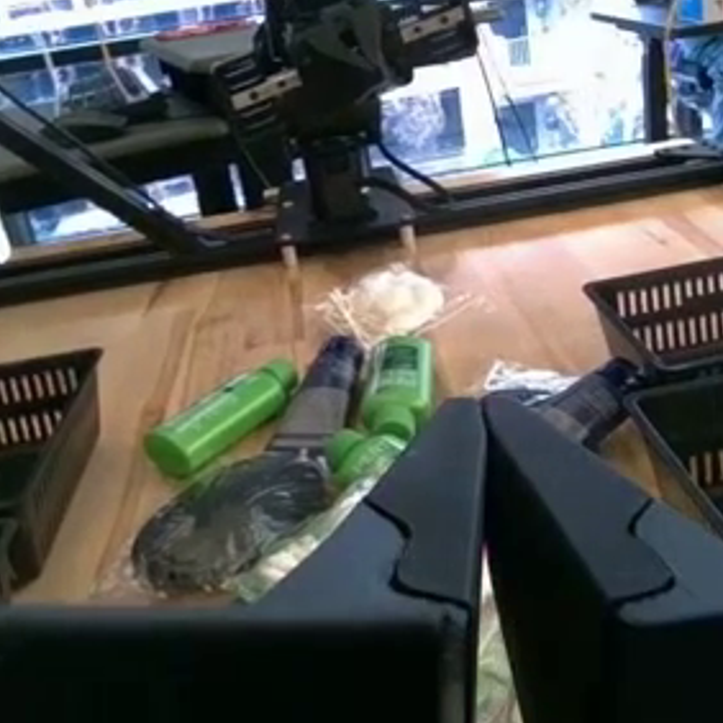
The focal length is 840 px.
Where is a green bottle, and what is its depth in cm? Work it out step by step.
Position in the image: (244, 406)
Edge pixels: (155, 462), (296, 374)
Size in pixels = √((296 - 155)² + (462 - 374)²) = 166 px
Physical size ≈ 9.7 cm
Depth = focal length · physical size / size in pixels = 840 · 9.7 / 166 = 49.1 cm
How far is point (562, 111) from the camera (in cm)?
367.9
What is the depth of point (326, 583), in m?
0.060
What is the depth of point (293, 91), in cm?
56.3
